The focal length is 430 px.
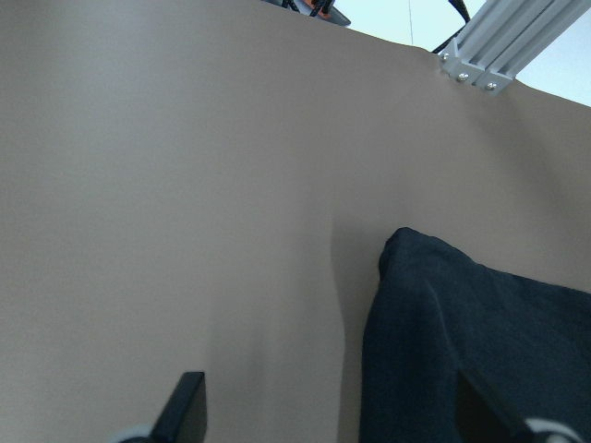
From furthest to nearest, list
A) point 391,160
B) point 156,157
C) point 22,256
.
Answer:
point 391,160
point 156,157
point 22,256

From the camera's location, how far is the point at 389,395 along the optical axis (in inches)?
10.33

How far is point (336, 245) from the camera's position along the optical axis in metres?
0.303

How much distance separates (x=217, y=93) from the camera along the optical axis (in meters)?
0.327

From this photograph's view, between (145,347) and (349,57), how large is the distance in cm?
29.3

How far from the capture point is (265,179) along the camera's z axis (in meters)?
0.309

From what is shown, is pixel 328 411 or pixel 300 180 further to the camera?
pixel 300 180

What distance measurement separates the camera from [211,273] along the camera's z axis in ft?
0.867

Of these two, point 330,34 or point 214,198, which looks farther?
point 330,34

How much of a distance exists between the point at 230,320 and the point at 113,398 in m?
0.072

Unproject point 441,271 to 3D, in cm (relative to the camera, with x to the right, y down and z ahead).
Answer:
(10.5, 3.4, 30.9)

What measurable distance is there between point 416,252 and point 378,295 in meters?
0.046

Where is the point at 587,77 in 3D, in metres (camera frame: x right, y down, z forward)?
(0.404, -0.202, 0.591)

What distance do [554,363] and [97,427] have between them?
0.303 metres

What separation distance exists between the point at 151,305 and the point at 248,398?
0.246 feet

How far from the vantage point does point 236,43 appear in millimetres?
353

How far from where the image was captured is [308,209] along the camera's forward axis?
0.309m

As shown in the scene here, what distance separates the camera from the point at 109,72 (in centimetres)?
30.5

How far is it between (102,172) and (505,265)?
12.06 inches

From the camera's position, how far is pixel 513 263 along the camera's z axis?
34.7 centimetres

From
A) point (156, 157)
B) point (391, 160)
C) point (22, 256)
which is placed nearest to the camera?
point (22, 256)

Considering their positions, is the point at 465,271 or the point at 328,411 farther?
the point at 465,271

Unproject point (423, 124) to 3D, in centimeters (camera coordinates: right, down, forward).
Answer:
(11.3, -8.9, 38.2)
